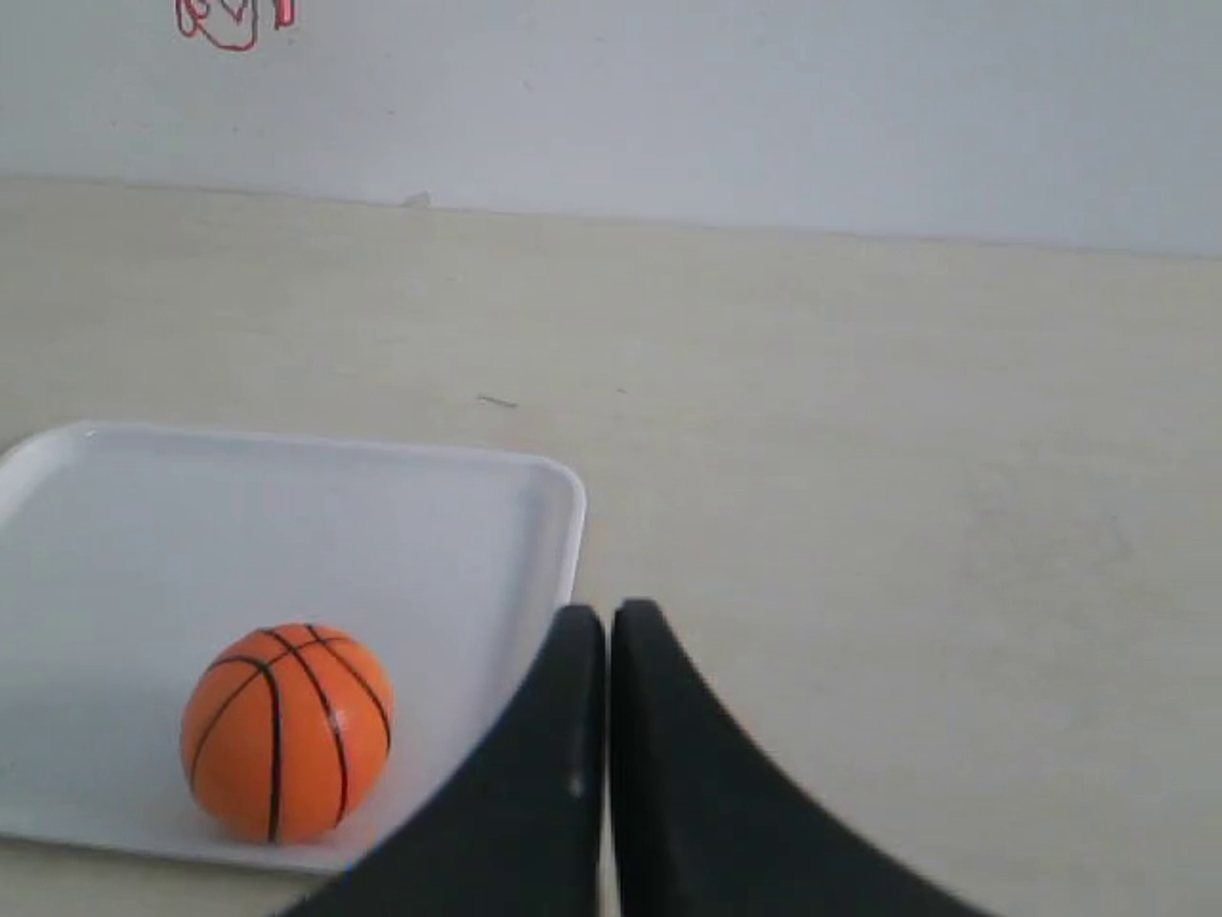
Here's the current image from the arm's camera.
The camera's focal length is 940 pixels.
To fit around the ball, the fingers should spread 5.6 cm.
